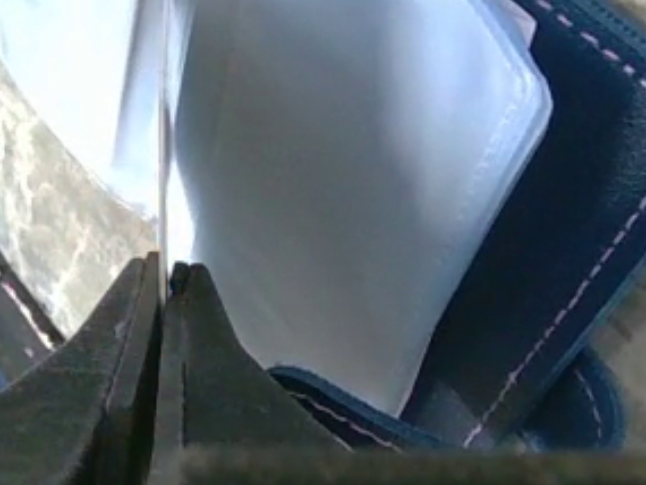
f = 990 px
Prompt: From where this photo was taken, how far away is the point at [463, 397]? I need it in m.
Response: 0.141 m

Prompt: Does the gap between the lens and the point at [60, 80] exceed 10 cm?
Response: Yes

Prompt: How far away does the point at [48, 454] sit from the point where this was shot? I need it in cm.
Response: 7.7 cm

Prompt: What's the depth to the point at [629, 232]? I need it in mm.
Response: 111 mm

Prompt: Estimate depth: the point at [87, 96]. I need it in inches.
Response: 7.3 in

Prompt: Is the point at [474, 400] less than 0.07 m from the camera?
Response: No

